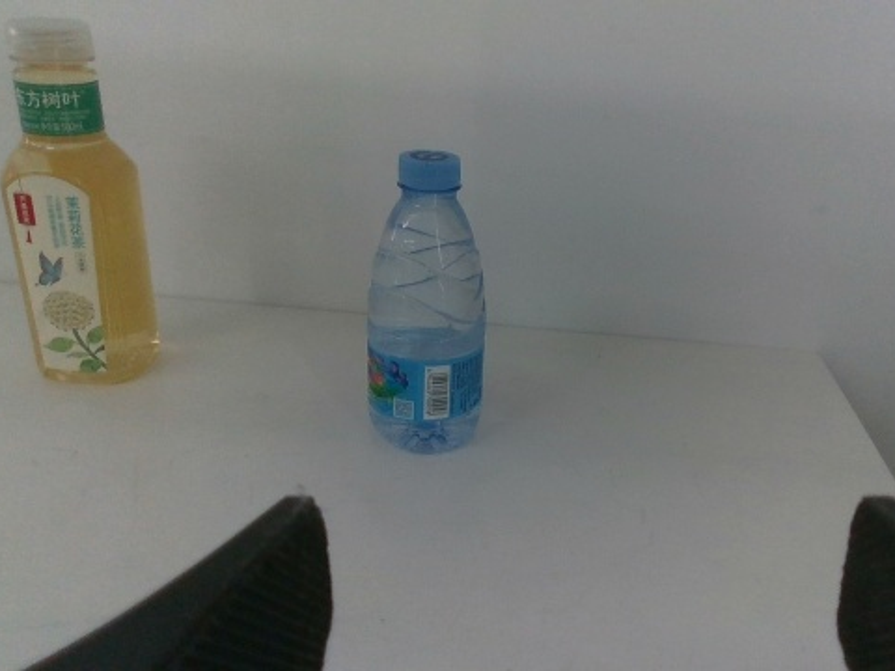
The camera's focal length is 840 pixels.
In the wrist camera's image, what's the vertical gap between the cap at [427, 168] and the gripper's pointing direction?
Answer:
up 0.2 cm
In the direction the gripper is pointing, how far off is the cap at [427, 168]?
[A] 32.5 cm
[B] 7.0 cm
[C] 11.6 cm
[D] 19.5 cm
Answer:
[A] 32.5 cm
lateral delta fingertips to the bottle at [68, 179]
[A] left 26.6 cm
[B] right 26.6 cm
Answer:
[A] left 26.6 cm
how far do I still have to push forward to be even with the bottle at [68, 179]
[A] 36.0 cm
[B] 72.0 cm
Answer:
[A] 36.0 cm
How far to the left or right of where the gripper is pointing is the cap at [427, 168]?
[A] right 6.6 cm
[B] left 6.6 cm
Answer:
[B] left 6.6 cm
